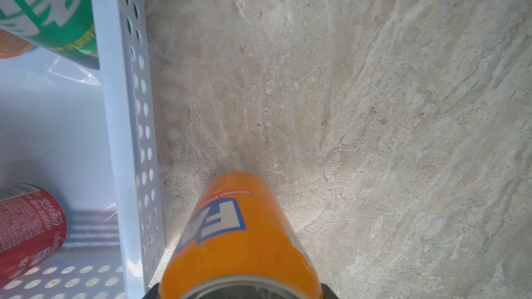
Which way to the basket seen at (124, 138) from the tool tip, left or right?
left
How long is a straight line from the fingertips to the orange can seen at (240, 234)?
2.9cm
How far should I advance the hand so its fingertips are level with the basket seen at (124, 138)?
3.0cm
wrist cam: the basket seen at (124, 138) above or below the jaws' center line, how far
up: 5.9cm
